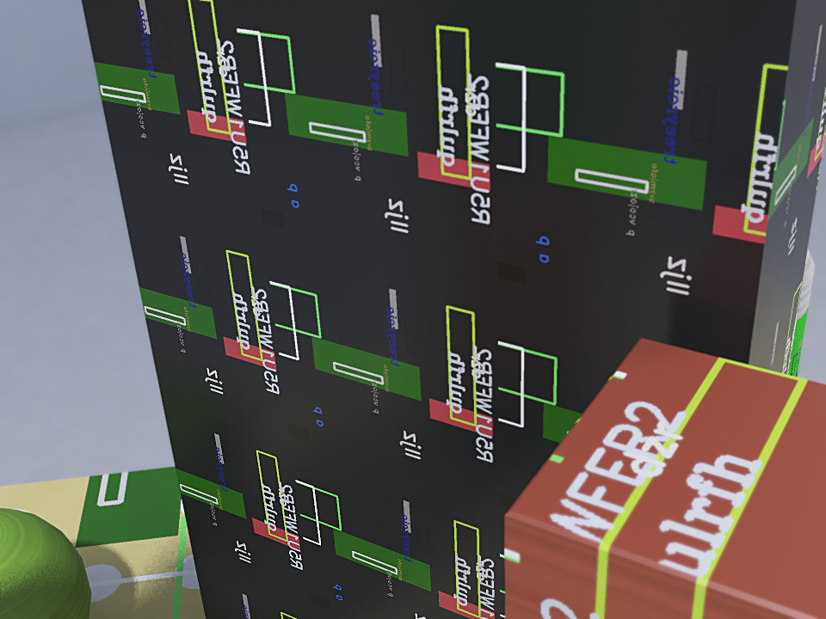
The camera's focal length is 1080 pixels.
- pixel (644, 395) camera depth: 23.1 cm.
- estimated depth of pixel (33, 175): 300.0 cm.
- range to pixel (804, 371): 200.9 cm.
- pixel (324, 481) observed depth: 35.5 cm.
